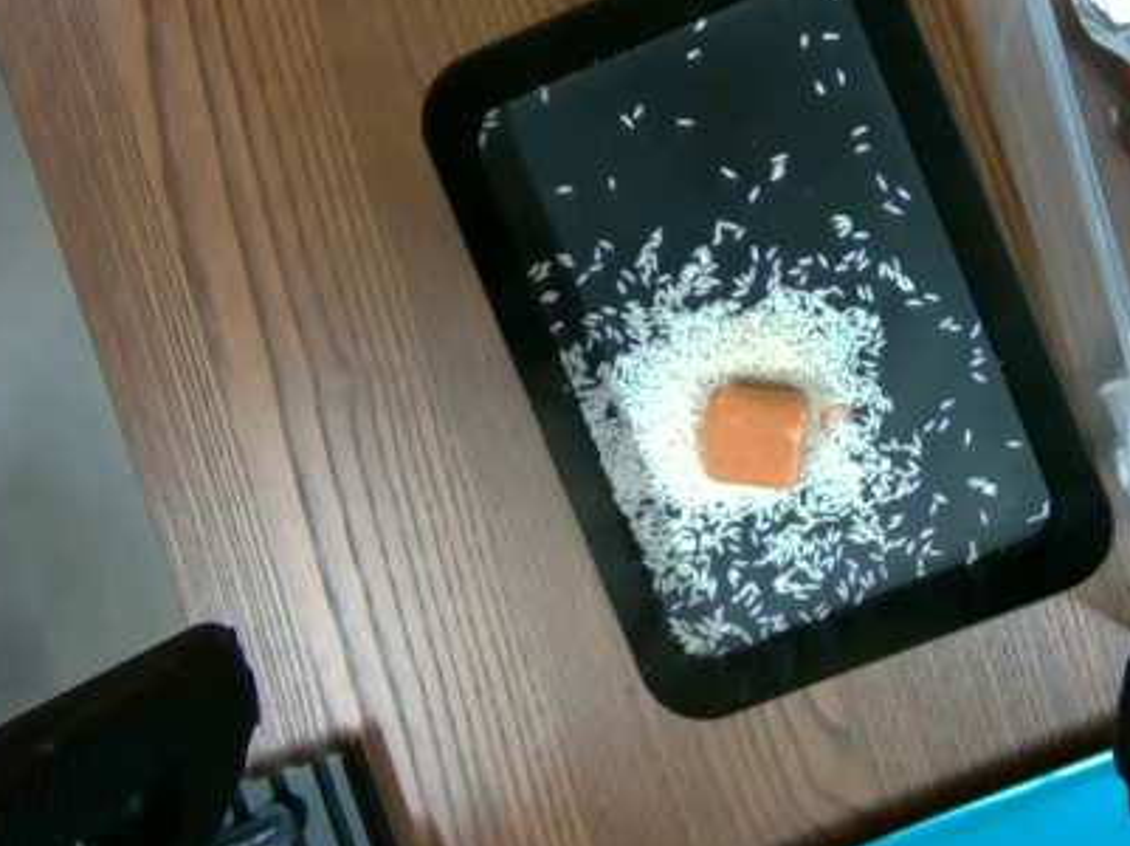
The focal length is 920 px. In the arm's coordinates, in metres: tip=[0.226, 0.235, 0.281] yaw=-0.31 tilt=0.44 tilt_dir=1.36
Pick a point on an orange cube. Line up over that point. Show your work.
Orange cube: at (756, 418)
Spot straight below the gripper: (714, 428)
Gap right in the image ≈ 0.016 m
Gap up in the image ≈ 0.004 m
Image right, in the arm's axes = (cos(yaw), sin(yaw)) = (cos(-0.31), sin(-0.31)) = (0.952, -0.305)
Image up, in the arm's axes = (-sin(yaw), cos(yaw)) = (0.305, 0.952)
Move = gap right · image right + gap up · image up = 0.016 · (0.952, -0.305) + 0.004 · (0.305, 0.952) = (0.016, -0.001) m
Target = tip + move = (0.226, 0.235) + (0.016, -0.001) = (0.242, 0.234) m
Length of the move = √(0.016² + (-0.001)²) = 0.016 m
Lined up before moving (within 0.02 m)? 0.016 < 0.02, so yes
